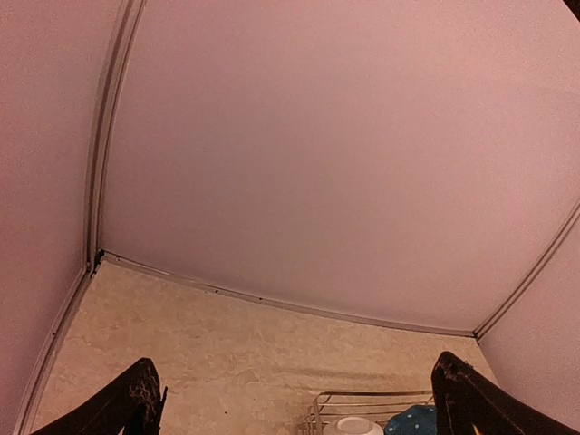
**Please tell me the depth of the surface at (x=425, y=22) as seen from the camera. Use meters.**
around 0.433 m

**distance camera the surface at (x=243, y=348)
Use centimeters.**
around 57.5 cm

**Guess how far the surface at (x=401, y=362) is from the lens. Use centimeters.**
around 69.6 cm

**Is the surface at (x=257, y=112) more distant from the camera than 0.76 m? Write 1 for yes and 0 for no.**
0

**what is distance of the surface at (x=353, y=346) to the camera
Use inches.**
around 27.2 in

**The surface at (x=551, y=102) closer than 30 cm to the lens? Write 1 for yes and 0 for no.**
0

